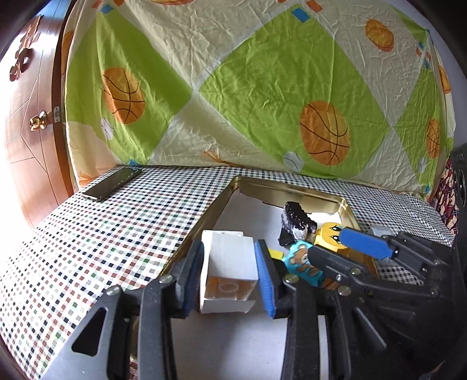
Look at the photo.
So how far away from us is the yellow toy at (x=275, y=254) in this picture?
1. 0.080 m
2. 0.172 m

2.

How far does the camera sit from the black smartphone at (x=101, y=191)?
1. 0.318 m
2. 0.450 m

1.

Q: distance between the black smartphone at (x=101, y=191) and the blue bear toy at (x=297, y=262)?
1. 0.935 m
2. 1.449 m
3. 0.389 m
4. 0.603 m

3.

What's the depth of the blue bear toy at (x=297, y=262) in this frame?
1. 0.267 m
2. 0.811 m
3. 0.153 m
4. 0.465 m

3.

